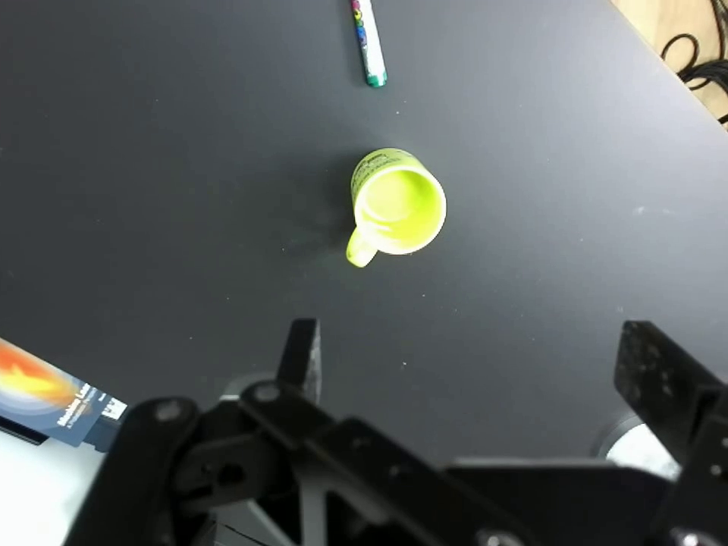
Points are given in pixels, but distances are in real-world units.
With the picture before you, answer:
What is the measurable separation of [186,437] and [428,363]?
2.020ft

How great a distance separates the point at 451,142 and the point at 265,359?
337mm

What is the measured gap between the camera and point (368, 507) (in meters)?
0.081

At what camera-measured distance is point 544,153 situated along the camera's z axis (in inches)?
23.93

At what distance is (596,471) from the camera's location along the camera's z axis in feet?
0.313

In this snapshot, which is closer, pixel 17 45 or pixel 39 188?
pixel 17 45

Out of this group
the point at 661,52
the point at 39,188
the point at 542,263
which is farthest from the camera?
the point at 661,52

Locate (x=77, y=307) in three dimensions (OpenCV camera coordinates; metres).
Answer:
(-0.326, 0.039, 0.637)

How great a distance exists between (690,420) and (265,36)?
52.1 centimetres

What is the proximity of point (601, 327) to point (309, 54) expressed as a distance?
0.478 meters

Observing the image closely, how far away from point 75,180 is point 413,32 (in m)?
0.377

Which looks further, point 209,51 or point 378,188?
point 378,188

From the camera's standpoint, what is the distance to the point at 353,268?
2.110 ft

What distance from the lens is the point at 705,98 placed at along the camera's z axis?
1400 mm

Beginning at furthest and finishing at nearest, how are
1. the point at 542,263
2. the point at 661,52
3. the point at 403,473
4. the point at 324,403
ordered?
the point at 661,52 → the point at 324,403 → the point at 542,263 → the point at 403,473

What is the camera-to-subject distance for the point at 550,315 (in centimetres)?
68.7

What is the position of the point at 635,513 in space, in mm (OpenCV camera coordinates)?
(42, 37, 85)

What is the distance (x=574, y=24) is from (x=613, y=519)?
0.581 meters

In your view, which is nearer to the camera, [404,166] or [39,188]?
[404,166]

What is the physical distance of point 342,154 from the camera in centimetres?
59.2

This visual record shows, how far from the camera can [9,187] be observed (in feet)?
1.901

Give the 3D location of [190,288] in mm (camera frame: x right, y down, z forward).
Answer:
(-199, 18, 639)

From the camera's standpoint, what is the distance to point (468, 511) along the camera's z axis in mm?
74
